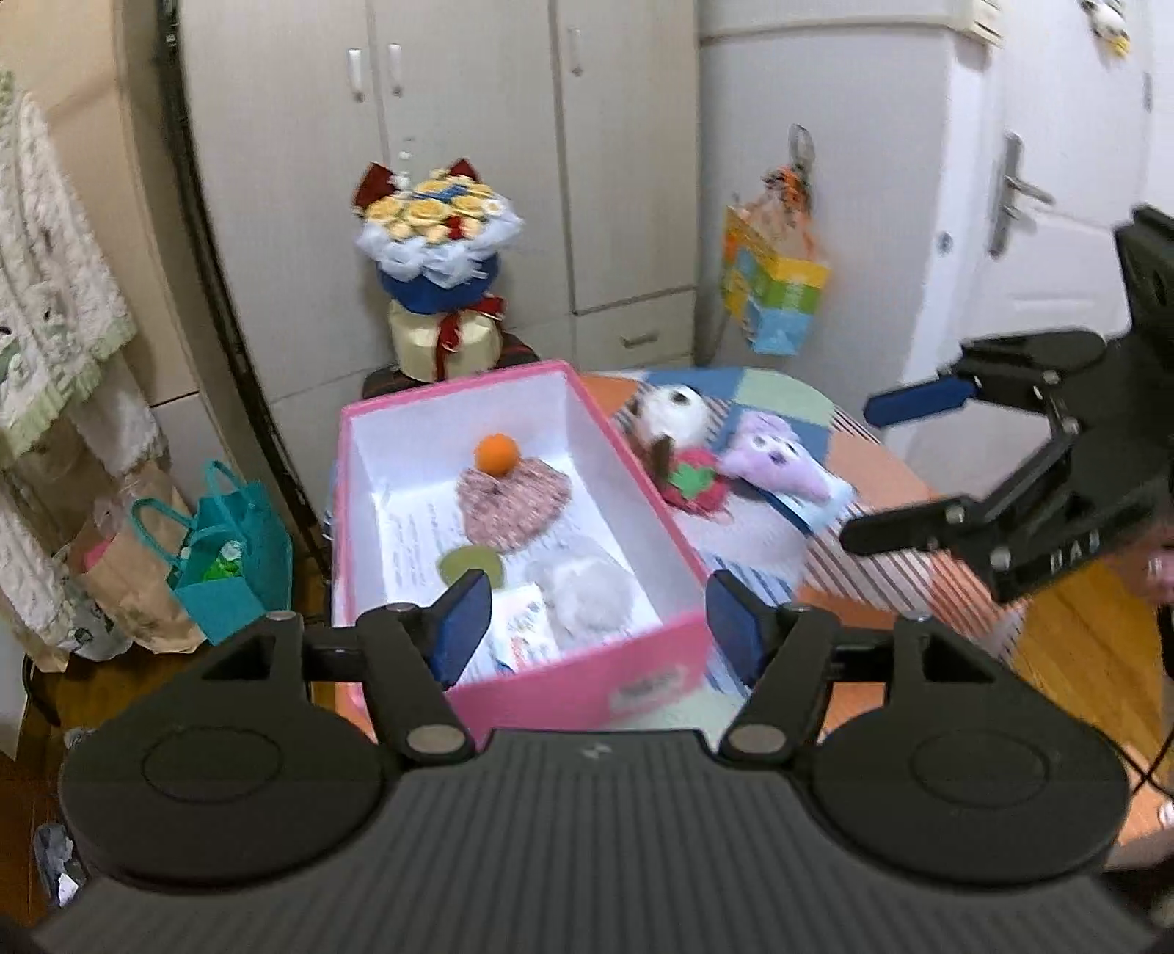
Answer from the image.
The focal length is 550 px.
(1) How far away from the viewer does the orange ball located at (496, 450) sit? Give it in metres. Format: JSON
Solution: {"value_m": 0.478}
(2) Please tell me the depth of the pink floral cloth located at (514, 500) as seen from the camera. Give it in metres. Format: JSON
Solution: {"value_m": 0.444}
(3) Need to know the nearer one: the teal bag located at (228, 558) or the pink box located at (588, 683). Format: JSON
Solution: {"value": "pink box"}
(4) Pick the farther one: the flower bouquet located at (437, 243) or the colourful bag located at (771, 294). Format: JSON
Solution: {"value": "colourful bag"}
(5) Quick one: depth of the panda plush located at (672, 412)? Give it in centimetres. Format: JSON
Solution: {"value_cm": 50.1}
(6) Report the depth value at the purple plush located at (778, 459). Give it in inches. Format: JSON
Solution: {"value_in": 18.1}
